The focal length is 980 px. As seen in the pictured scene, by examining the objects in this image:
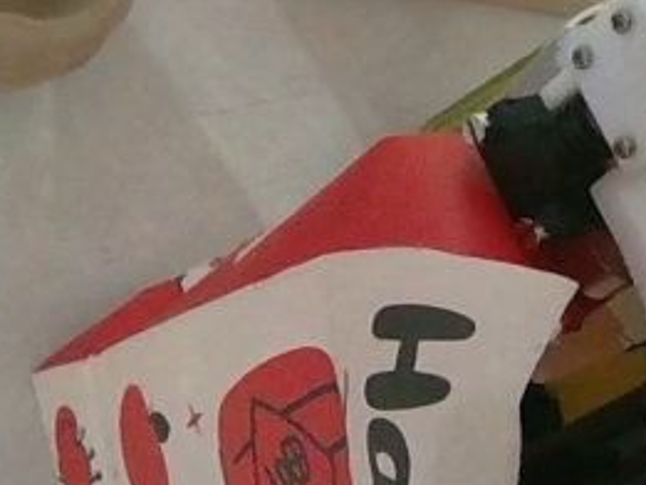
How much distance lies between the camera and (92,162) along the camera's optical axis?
0.350 meters

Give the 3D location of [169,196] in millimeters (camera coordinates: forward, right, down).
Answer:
(362, -55, -16)

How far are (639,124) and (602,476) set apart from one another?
0.053 m

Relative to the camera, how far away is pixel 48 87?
347mm

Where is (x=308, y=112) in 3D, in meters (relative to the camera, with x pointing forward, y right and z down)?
(0.396, -0.005, -0.052)

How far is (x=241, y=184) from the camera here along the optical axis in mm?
377

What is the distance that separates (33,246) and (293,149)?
109 millimetres

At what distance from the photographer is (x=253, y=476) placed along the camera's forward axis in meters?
0.178

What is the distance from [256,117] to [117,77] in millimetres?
55

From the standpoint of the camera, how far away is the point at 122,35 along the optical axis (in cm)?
36.3

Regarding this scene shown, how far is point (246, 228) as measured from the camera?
1.234ft

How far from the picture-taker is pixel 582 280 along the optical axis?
15.1 cm

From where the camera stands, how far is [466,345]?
13.1cm

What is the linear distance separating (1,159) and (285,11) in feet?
0.428

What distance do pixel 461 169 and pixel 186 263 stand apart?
21.6 cm

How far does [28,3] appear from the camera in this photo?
321 millimetres

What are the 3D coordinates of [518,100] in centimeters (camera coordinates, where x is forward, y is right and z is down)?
(15.0, 3.1, -2.2)
